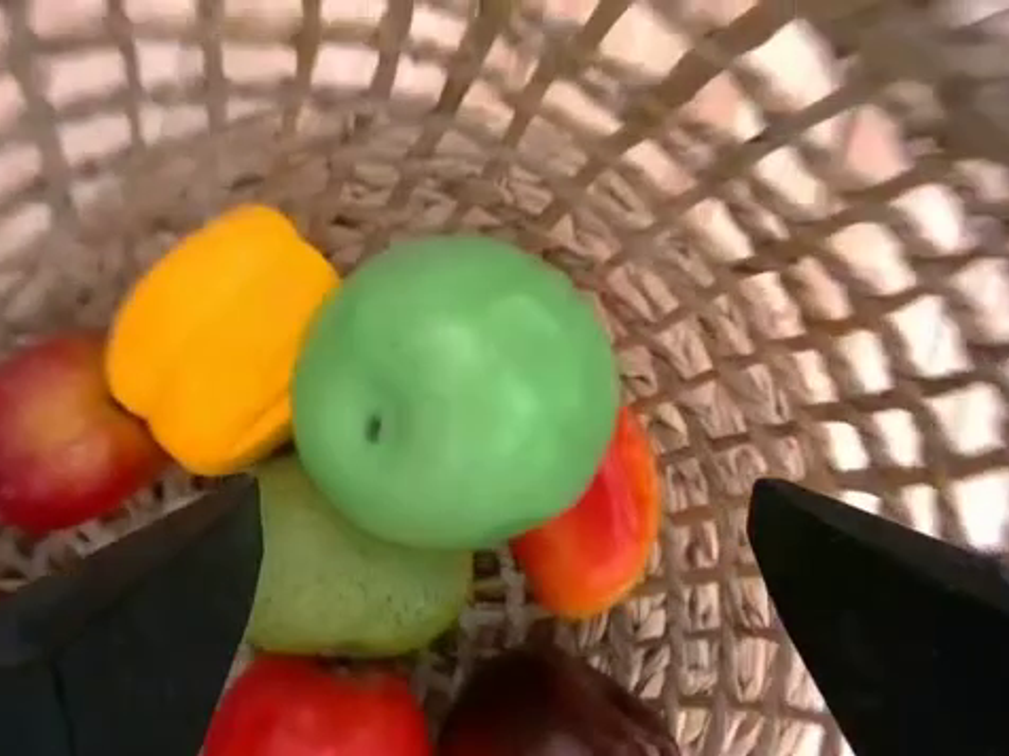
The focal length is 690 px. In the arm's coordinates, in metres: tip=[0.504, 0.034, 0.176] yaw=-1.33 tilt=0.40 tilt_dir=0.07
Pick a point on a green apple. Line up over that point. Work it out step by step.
Green apple: pixel (454, 388)
Spot straight below the gripper: (480, 469)
Gap right in the image: about -0.007 m
Gap up in the image: about 0.019 m
Image right, in the arm's axes = (cos(yaw), sin(yaw)) = (cos(-1.33), sin(-1.33)) = (0.238, -0.971)
Image up, in the arm's axes = (-sin(yaw), cos(yaw)) = (0.971, 0.238)
Move = gap right * image right + gap up * image up = -0.007 * (0.238, -0.971) + 0.019 * (0.971, 0.238) = (0.017, 0.011) m
Target = tip + move = (0.504, 0.034) + (0.017, 0.011) = (0.521, 0.045) m
Distance to move = sqrt(0.017^2 + 0.011^2) = 0.02025 m
Lined up before moving (within 0.02 m)? 0.02025 >= 0.02, so no
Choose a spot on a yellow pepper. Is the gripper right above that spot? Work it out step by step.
Yellow pepper: pixel (217, 361)
Spot straight below the gripper: (480, 469)
Gap right in the image: about -0.071 m
Gap up in the image: about 0.027 m
Image right, in the arm's axes = (cos(yaw), sin(yaw)) = (cos(-1.33), sin(-1.33)) = (0.238, -0.971)
Image up, in the arm's axes = (-sin(yaw), cos(yaw)) = (0.971, 0.238)
Move = gap right * image right + gap up * image up = -0.071 * (0.238, -0.971) + 0.027 * (0.971, 0.238) = (0.009, 0.075) m
Target = tip + move = (0.504, 0.034) + (0.009, 0.075) = (0.513, 0.109) m
Distance to move = sqrt(0.009^2 + 0.075^2) = 0.076 m
Lined up (within 0.02 m)? 0.076 >= 0.02, so no
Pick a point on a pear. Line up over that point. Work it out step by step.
Pear: pixel (338, 589)
Spot straight below the gripper: (480, 469)
Gap right in the image: about -0.036 m
Gap up in the image: about -0.039 m
Image right, in the arm's axes = (cos(yaw), sin(yaw)) = (cos(-1.33), sin(-1.33)) = (0.238, -0.971)
Image up, in the arm's axes = (-sin(yaw), cos(yaw)) = (0.971, 0.238)
Move = gap right * image right + gap up * image up = -0.036 * (0.238, -0.971) + (-0.039) * (0.971, 0.238) = (-0.046, 0.026) m
Target = tip + move = (0.504, 0.034) + (-0.046, 0.026) = (0.458, 0.060) m
Distance to move = sqrt((-0.046)^2 + 0.026^2) = 0.053 m
Lined up before moving (within 0.02 m)? 0.053 >= 0.02, so no
